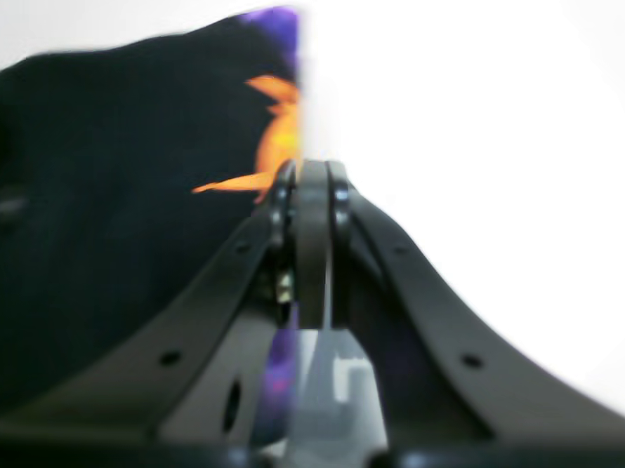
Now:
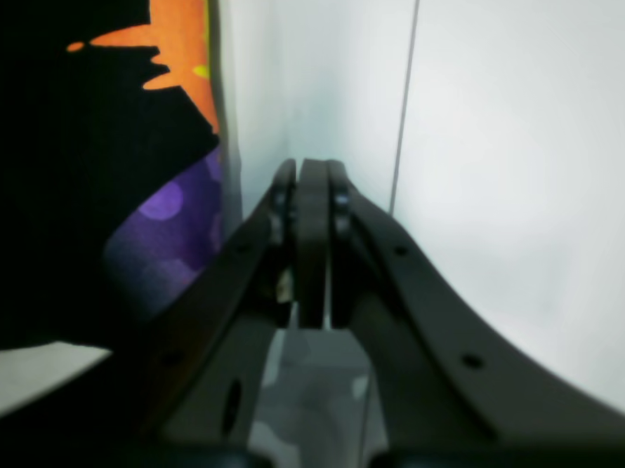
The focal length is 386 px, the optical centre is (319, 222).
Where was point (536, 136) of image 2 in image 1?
[560, 260]
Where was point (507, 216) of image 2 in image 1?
[539, 327]
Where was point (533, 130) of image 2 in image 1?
[557, 254]
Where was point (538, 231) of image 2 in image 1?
[568, 342]
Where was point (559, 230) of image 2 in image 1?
[586, 342]
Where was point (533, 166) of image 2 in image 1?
[559, 285]
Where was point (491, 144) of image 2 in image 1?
[522, 264]
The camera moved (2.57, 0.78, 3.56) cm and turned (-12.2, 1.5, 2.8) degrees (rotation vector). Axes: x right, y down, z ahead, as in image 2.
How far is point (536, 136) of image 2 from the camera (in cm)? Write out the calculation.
In image 1: (560, 260)
Lens distortion: small
Without the rotation = (560, 260) rotated by (12.2, -1.5, -2.8) degrees = (547, 166)
Disparity in y = 166 − 136 = 30 px
Pixels from centre = 166 − 222 = -56 px
Depth = (focal length × move down − pixels from centre × move ahead) ÷ disparity = (386 × 0.78 − (-56) × 3.56) ÷ 30 = (301.08 − (-199.36)) ÷ 30 = 500.44 ÷ 30 = 16.7 cm
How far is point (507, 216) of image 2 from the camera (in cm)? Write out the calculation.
In image 1: (539, 327)
Lens distortion: small
Without the rotation = (539, 327) rotated by (12.2, -1.5, -2.8) degrees = (522, 232)
Disparity in y = 232 − 216 = 16 px
Pixels from centre = 232 − 222 = 10 px
Depth = (focal length × move down − pixels from centre × move ahead) ÷ disparity = (386 × 0.78 − 10 × 3.56) ÷ 16 = (301.08 − 35.6) ÷ 16 = 265.48 ÷ 16 = 16.6 cm
